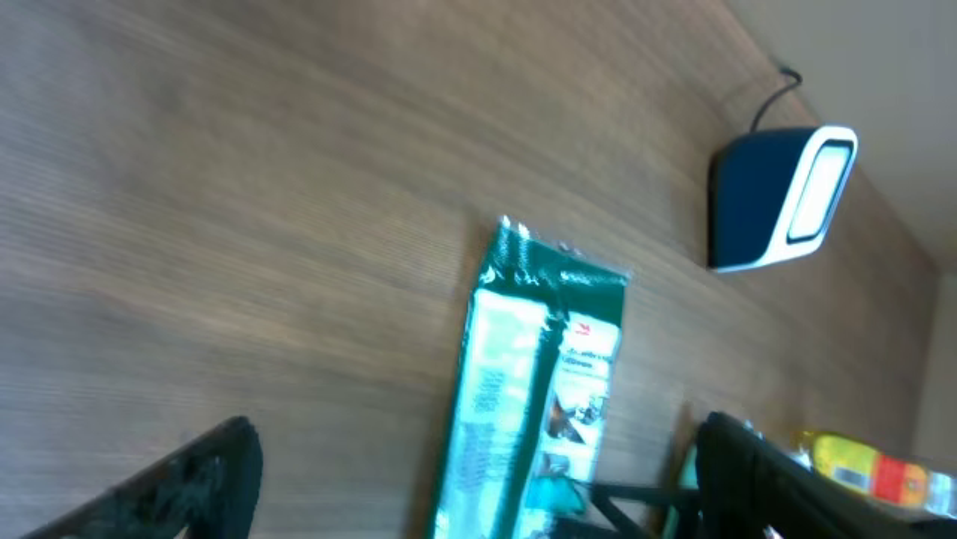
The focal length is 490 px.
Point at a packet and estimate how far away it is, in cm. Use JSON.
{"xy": [540, 391], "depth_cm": 31.0}
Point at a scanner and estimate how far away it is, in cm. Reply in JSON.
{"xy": [778, 195], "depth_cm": 36.7}
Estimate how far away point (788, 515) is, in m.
0.067
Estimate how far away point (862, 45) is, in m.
0.435
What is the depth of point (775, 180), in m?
0.367
